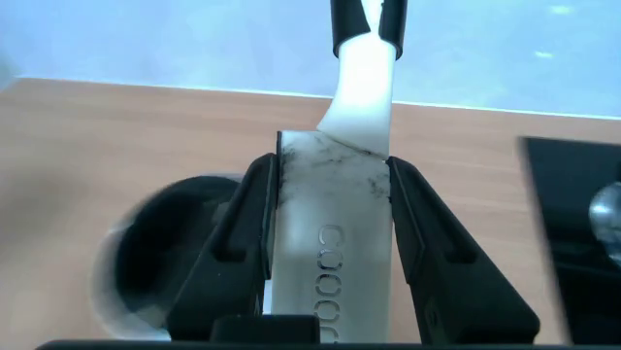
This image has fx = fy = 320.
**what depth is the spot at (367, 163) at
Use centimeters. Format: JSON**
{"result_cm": 12.4}

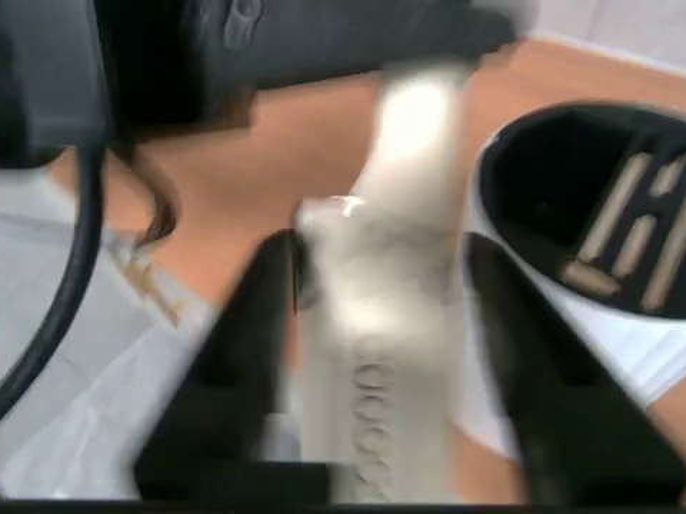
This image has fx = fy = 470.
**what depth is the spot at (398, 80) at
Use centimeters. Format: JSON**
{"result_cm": 12.8}

